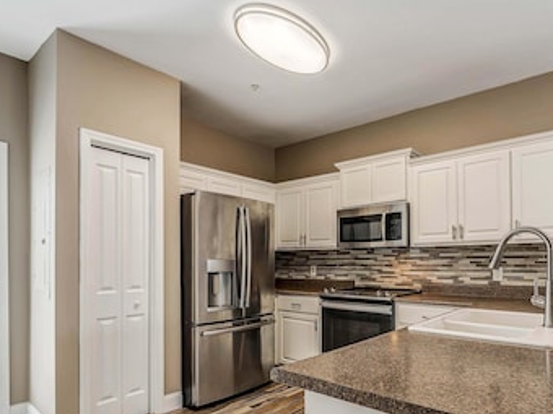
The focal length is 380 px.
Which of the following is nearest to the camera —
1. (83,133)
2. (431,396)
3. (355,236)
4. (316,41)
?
(431,396)

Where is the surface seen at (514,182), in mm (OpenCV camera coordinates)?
(1877, -176, 2830)

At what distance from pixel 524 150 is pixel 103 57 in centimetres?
318

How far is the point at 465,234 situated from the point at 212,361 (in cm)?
241

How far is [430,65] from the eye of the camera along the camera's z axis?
3.01 metres

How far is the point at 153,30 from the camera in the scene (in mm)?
2778

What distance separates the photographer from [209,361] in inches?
122

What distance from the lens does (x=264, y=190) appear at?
14.9ft

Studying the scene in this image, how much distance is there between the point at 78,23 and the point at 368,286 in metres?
3.28

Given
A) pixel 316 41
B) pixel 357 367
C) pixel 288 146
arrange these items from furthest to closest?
pixel 288 146, pixel 316 41, pixel 357 367

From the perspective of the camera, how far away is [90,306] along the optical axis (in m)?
2.72

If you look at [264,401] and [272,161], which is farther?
[272,161]

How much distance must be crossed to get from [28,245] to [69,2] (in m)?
1.74

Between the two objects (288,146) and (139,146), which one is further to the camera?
(288,146)

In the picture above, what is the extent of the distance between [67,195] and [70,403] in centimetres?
139

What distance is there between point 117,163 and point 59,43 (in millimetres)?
808

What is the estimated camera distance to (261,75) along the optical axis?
129 inches

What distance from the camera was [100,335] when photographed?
2750mm

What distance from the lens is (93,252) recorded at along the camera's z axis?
2806 mm

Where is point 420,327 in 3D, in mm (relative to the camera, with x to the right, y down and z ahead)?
(660, 551, 1591)

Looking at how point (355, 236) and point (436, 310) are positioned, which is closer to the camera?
point (436, 310)

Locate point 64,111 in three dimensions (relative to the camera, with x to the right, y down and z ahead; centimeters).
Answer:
(-137, -59, 278)

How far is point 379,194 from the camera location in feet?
11.9
